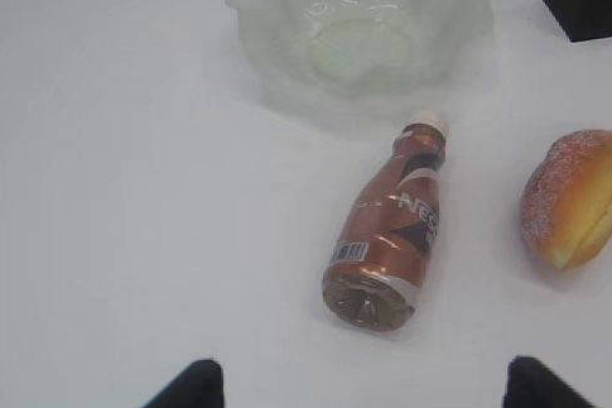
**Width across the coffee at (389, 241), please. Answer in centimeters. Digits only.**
5.4

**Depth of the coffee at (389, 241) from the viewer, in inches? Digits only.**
13.9

